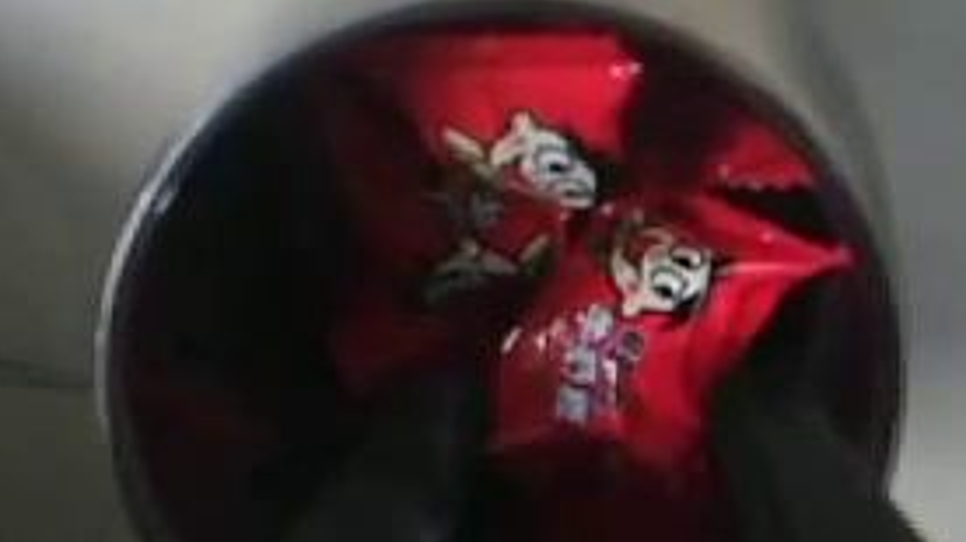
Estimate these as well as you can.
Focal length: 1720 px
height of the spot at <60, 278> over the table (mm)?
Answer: 0
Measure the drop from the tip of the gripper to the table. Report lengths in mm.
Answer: 97
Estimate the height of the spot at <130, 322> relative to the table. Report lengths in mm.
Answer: 76
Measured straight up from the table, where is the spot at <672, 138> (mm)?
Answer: 57
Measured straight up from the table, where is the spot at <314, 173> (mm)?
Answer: 54
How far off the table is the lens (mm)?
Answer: 208
